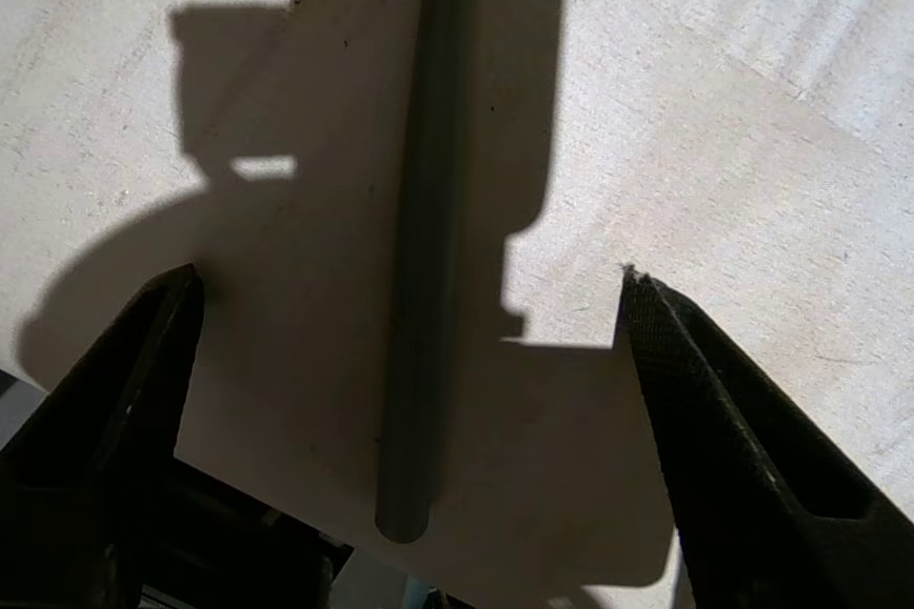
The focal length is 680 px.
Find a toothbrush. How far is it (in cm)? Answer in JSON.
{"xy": [421, 254], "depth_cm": 12.1}
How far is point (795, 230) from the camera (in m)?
0.117
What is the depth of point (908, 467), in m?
0.131
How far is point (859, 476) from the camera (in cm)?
7.7
